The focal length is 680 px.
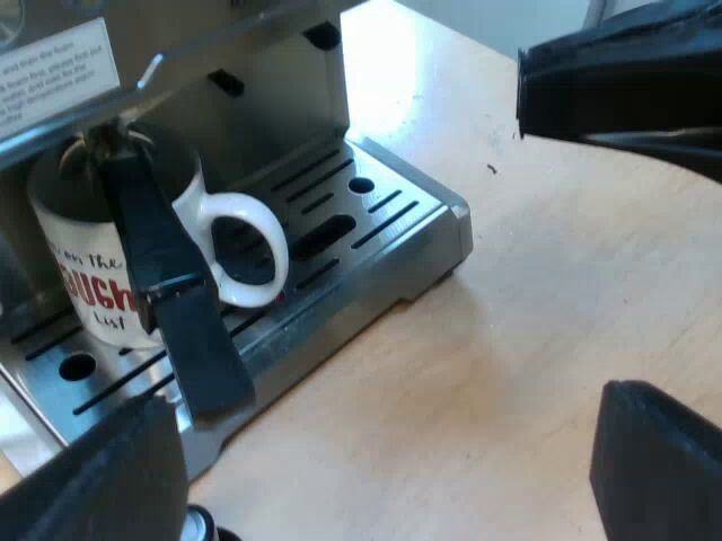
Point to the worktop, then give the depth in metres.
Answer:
(508, 338), 0.473 metres

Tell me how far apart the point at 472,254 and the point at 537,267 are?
0.05 metres

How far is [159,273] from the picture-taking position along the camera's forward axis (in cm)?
22.9

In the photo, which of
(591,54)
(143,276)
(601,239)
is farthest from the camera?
(601,239)

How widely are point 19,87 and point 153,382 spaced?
0.19 m

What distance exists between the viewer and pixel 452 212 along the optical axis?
0.47 m

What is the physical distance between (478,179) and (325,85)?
0.17 meters

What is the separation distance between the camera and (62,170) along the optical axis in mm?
320

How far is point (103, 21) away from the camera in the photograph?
0.22 metres

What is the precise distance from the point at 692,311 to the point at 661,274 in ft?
0.13

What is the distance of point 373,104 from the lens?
0.65m

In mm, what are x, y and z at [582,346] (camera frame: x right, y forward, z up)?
(146, 472, -40)

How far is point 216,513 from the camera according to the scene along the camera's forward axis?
0.38 metres

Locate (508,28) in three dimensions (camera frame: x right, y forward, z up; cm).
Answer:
(30.8, 153.9, 58.0)

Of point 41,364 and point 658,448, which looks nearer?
point 658,448

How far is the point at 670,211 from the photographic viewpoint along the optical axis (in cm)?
57.3

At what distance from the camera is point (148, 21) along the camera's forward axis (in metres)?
0.23

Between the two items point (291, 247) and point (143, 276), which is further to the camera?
point (291, 247)
